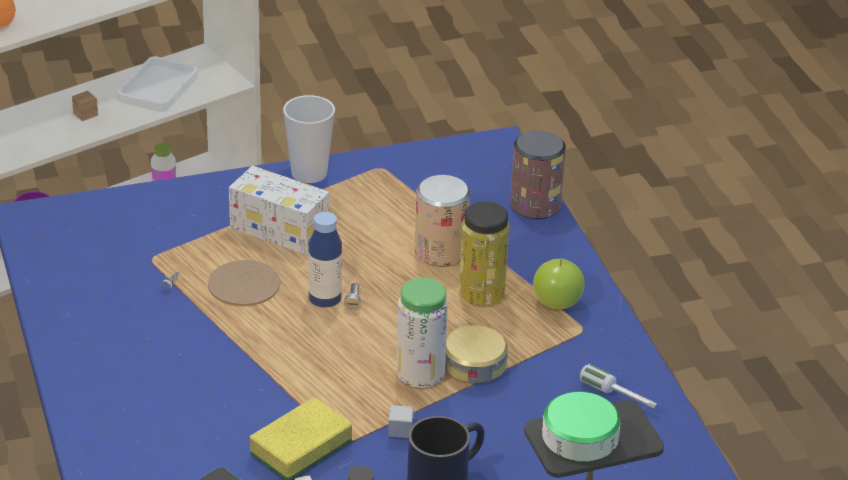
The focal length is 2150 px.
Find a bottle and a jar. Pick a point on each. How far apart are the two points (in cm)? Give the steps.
Bottle: at (325, 262), depth ≈ 286.8 cm
Jar: at (421, 332), depth ≈ 272.2 cm
Difference in the image plane ≈ 15.5 cm
Depth difference = 286.8 − 272.2 = 14.6 cm
Straight-line distance = √(difference in the image plane² + depth difference²) = √(15.5² + 14.6²) = 21.3 cm
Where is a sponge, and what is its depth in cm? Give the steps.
Position in the image: (301, 439)
Opposite edges: (262, 463), (339, 414)
Apparent size = √((339 − 262)² + (463 − 414)²) = 91 px
True size ≈ 11.6 cm
Distance from the camera = focal length × true size ÷ apparent size = 2150 × 11.6 ÷ 91 = 274.1 cm
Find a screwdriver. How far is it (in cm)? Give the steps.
Position in the image: (609, 384)
Opposite edges: (581, 371), (656, 406)
Apparent size = √((656 − 581)² + (406 − 371)²) = 83 px
True size ≈ 10.9 cm
Distance from the camera = focal length × true size ÷ apparent size = 2150 × 10.9 ÷ 83 = 282.3 cm
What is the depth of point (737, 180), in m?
4.250
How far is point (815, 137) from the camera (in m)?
4.383
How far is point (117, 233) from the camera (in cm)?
303.9
